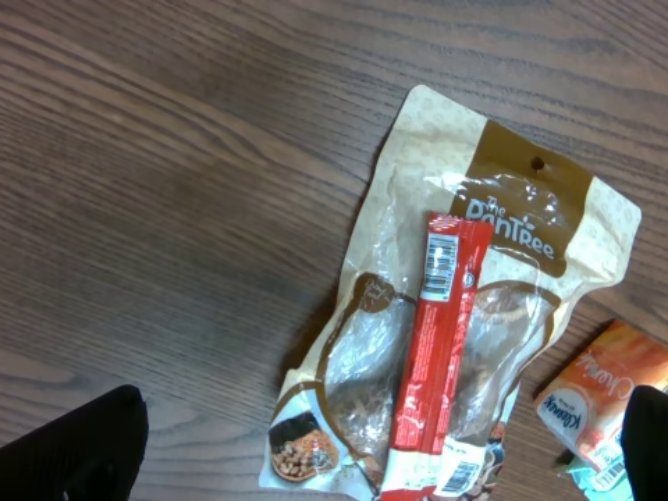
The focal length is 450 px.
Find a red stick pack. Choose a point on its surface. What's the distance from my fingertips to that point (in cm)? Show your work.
Where the fingertips would meet: pixel (372, 411), depth ≈ 9.5 cm
Red stick pack: pixel (439, 347), depth ≈ 22.9 cm
Ahead = object depth - fingertip depth = 22.9 - 9.5 = 13.4 cm
Right of the fingertips ≈ 3.2 cm
Down from the fingertips ≈ 1.5 cm
Total distance = √(ahead² + right² + down²) = √(13.4² + 3.2² + 1.5²) = 13.9 cm
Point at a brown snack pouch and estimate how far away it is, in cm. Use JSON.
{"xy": [489, 279], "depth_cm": 23.3}
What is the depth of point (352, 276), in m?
0.25
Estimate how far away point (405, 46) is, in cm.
23.0
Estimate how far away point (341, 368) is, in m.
0.24
